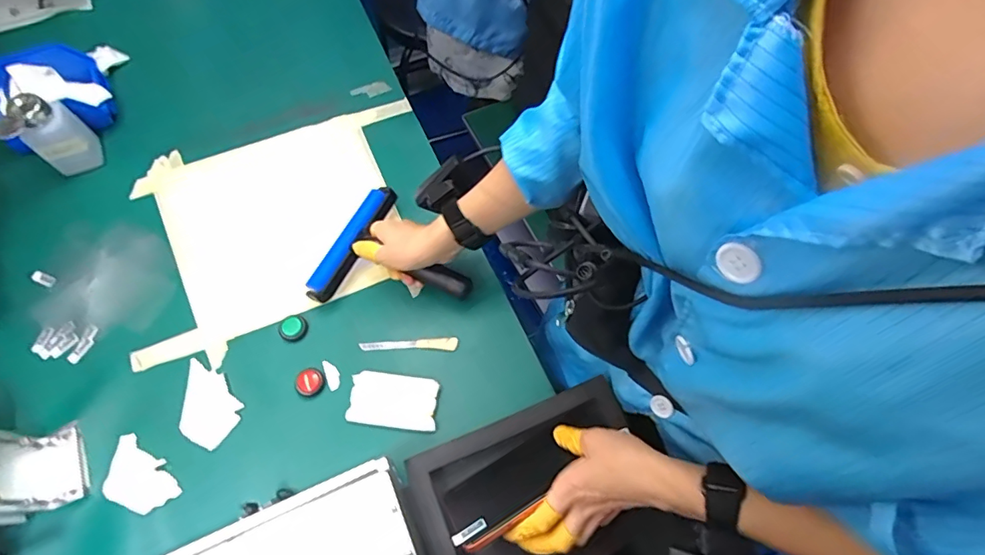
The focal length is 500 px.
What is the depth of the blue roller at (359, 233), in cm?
58.6
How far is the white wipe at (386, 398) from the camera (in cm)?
55.0
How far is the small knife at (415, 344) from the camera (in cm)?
58.2
